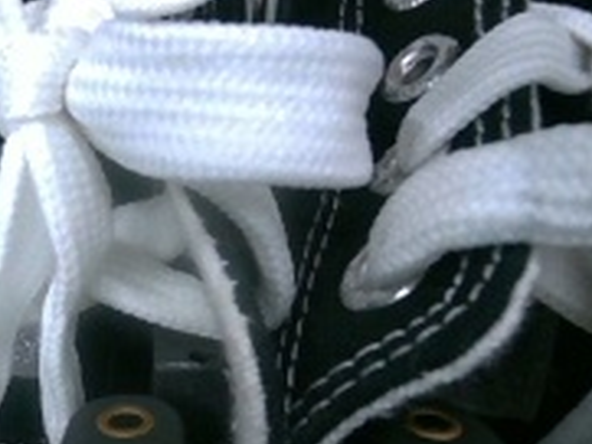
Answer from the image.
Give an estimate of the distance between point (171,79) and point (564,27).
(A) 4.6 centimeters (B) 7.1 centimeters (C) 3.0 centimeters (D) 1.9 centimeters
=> A
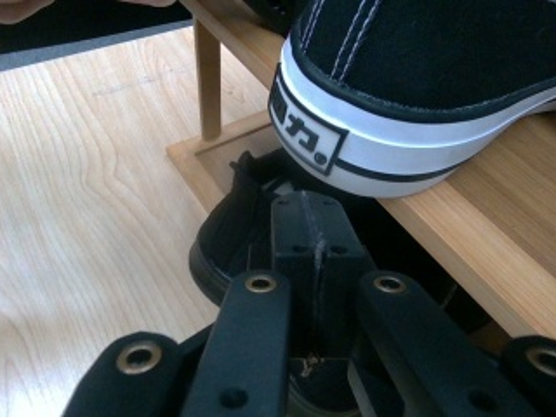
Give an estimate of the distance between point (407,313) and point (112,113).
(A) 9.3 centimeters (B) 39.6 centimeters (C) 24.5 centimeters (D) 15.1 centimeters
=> B
